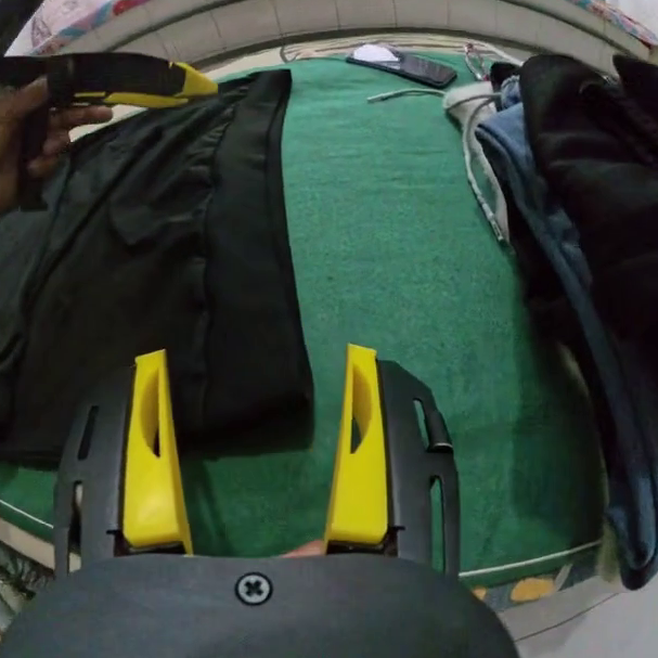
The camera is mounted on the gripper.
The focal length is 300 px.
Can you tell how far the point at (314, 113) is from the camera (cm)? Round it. 35
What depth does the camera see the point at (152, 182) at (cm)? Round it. 31
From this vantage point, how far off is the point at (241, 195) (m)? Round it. 0.27
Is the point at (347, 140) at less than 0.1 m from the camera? no
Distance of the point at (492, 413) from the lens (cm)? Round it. 18
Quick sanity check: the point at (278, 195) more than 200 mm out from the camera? yes
